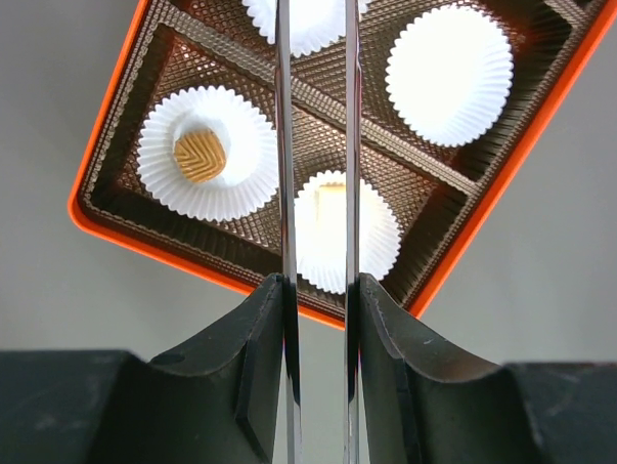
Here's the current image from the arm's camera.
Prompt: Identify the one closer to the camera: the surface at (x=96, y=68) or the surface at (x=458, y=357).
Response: surface at (x=458, y=357)

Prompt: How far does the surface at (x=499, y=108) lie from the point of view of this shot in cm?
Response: 22.7

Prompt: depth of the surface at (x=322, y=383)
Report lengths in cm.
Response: 31.9

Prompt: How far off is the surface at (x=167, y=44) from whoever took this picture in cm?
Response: 20.2

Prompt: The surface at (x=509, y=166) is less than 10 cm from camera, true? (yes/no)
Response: No.

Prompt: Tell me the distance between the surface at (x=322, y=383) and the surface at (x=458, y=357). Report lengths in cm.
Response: 26.5

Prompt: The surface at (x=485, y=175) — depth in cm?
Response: 22.7

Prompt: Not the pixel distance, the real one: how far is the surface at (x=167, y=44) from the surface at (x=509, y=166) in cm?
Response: 19.4

